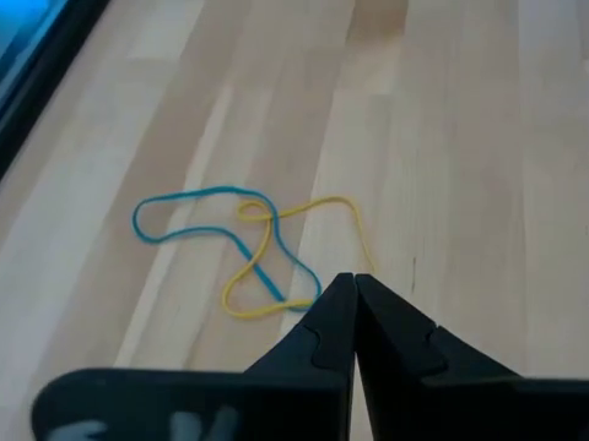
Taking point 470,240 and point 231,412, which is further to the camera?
point 470,240

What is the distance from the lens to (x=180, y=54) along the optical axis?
1.161 feet

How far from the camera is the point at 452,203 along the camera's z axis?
0.261 m

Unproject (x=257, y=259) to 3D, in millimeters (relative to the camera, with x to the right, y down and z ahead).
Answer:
(-24, 25, 259)

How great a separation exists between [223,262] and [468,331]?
0.507 feet

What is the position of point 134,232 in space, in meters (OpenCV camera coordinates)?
(-0.111, 0.008, 0.278)

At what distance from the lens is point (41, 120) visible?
1.101 ft

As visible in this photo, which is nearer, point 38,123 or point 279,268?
point 279,268

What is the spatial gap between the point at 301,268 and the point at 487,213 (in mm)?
127

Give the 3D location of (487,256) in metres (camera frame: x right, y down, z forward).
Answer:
(0.120, 0.023, 0.243)

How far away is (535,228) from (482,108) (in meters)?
0.101

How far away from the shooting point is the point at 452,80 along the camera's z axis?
1.012 ft

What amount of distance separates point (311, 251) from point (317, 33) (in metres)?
0.205

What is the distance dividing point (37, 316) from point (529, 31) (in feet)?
1.402

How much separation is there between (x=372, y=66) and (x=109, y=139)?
21.9 cm

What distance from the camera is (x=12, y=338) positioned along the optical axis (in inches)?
9.98

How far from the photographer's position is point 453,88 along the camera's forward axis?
0.305m

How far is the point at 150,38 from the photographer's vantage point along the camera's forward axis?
0.368 metres

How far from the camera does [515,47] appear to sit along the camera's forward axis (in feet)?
1.040

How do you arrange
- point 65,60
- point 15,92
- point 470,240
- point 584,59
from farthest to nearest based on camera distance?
point 65,60 > point 15,92 > point 584,59 > point 470,240

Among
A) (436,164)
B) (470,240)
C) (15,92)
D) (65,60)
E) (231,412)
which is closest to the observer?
(231,412)

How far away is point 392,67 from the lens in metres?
0.320

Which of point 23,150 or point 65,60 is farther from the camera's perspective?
point 65,60
